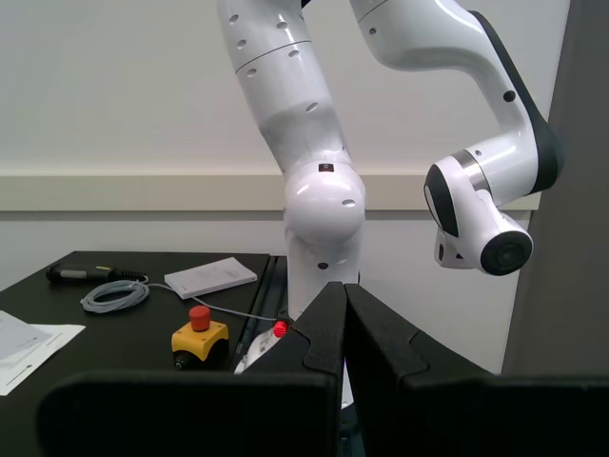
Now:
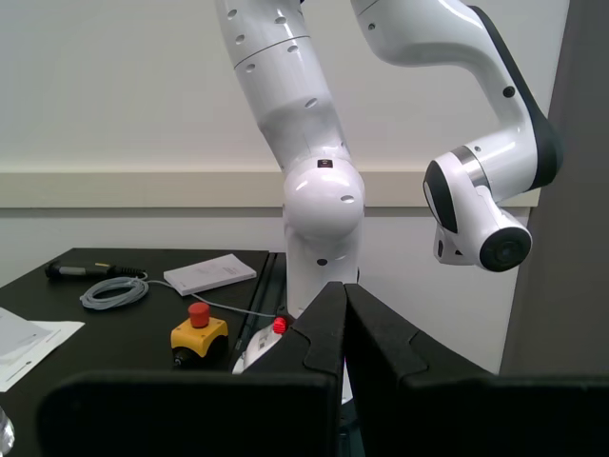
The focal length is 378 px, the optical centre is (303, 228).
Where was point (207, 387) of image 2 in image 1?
on the gripper
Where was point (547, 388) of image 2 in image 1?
on the gripper
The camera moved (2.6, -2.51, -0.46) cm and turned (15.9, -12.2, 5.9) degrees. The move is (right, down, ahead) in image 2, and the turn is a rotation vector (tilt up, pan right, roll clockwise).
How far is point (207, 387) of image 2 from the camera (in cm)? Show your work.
Same point in image 1: it moves with the camera, so can't triangulate
Estimated depth ≈ 3.3 cm
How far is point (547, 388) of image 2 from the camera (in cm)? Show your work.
Same point in image 1: it moves with the camera, so can't triangulate
Estimated depth ≈ 3.3 cm
